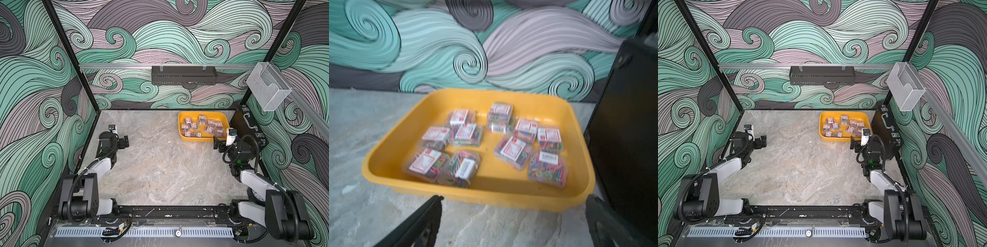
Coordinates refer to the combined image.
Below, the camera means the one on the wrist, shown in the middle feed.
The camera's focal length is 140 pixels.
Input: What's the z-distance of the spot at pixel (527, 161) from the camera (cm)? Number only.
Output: 29.4
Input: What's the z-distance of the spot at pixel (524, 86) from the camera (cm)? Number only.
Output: 50.6
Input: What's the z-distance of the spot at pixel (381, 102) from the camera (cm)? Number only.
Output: 49.6
